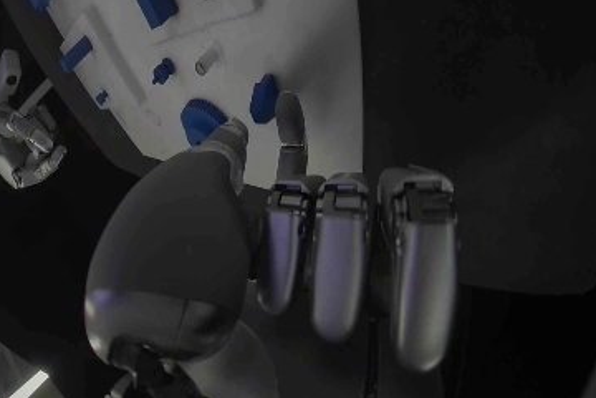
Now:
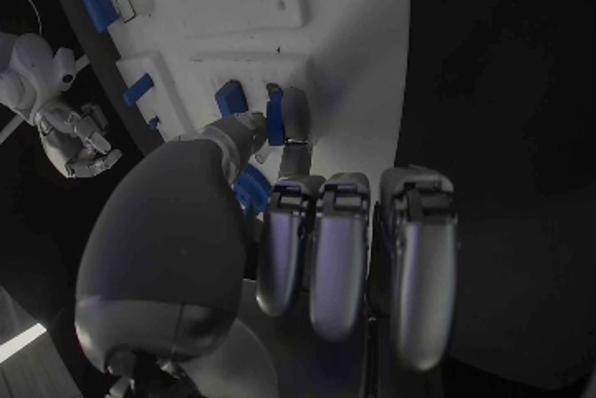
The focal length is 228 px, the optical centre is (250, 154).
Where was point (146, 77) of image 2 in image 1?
[84, 40]
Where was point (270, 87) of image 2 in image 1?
out of view
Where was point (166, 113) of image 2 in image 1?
[110, 80]
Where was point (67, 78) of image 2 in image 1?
[11, 80]
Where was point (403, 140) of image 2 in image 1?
out of view
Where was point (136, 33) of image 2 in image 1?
out of view
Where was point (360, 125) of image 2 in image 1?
out of view
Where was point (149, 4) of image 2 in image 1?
out of view
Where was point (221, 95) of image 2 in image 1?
out of view
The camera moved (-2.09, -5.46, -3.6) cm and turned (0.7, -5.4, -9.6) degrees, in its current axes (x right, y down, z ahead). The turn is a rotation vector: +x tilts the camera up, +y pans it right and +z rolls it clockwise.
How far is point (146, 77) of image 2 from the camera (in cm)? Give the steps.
In image 1: (84, 40)
Lens distortion: too large to triangulate
Depth ≈ 25.7 cm
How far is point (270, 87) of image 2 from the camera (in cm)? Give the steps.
In image 1: out of view, so can't triangulate
Depth ≈ 14.5 cm
